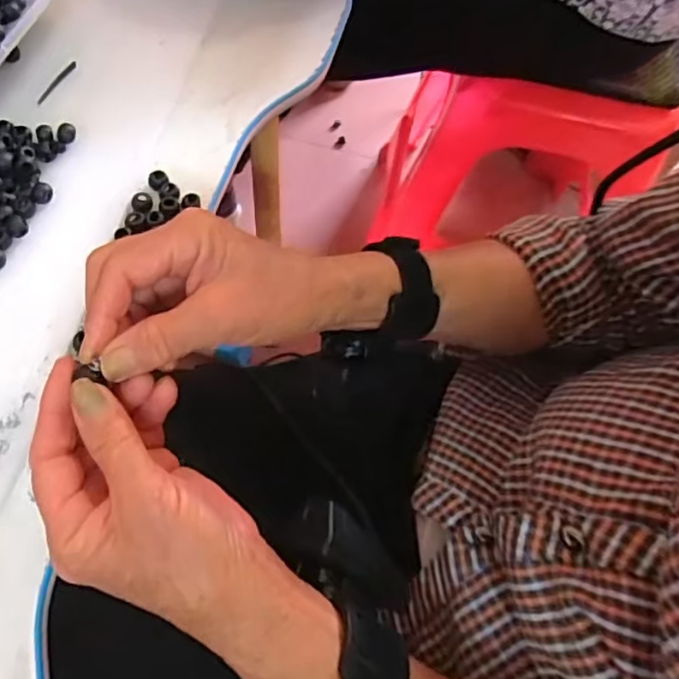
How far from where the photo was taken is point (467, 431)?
0.431m

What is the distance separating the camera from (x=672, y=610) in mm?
255

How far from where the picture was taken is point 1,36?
1.242 feet

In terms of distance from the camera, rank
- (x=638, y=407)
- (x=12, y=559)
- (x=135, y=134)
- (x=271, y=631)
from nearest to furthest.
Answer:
(x=271, y=631)
(x=12, y=559)
(x=638, y=407)
(x=135, y=134)

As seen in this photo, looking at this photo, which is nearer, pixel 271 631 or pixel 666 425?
pixel 271 631

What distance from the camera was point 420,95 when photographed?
4.067ft

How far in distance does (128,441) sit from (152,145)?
0.926ft

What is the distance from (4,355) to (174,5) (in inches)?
14.39

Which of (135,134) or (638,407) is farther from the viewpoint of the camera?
(135,134)

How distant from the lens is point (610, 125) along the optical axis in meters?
0.831

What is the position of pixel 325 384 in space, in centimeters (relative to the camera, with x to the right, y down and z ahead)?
(-1.4, 2.4, 37.7)

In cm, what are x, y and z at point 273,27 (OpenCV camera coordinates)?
(-6.4, -28.9, 53.8)

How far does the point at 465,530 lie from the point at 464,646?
59 millimetres

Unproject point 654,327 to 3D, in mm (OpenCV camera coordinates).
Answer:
(174, -12, 413)

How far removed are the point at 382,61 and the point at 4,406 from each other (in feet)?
2.145

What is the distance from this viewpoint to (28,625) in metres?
0.315

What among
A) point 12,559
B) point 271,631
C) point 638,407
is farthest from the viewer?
point 638,407

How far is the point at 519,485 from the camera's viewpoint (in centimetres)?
39.0

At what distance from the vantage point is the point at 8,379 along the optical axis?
0.353 metres

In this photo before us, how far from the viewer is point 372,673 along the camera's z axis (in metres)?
0.295

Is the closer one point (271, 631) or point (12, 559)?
point (271, 631)

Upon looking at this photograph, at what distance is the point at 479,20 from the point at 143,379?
67.1cm

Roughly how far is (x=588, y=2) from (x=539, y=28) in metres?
0.090
